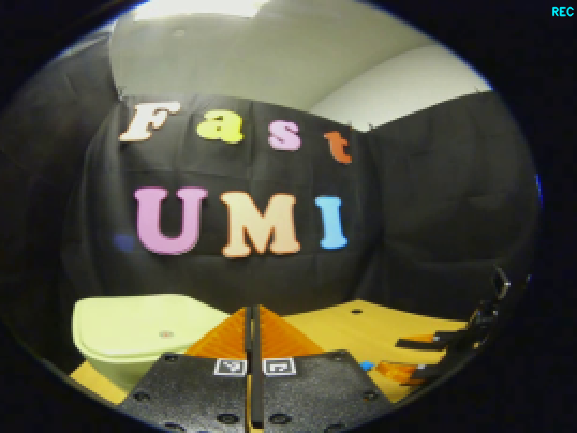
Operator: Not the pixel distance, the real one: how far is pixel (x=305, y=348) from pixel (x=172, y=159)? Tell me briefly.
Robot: Straight line: 0.815 m.
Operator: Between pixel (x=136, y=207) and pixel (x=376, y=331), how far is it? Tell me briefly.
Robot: I get 1.050 m.
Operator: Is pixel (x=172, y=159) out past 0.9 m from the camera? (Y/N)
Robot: N.
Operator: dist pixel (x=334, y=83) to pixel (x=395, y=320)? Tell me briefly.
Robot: roughly 2.383 m
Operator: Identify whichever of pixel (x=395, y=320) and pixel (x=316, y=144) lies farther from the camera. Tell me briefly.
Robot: I think pixel (x=316, y=144).
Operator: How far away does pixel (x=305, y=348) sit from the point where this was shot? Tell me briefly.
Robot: Looks like 0.079 m.
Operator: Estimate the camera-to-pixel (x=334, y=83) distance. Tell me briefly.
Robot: I'd estimate 1.637 m.
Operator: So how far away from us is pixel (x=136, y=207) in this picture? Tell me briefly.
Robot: 0.553 m or so.
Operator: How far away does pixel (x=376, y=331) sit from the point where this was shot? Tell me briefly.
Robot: It's 0.546 m away.
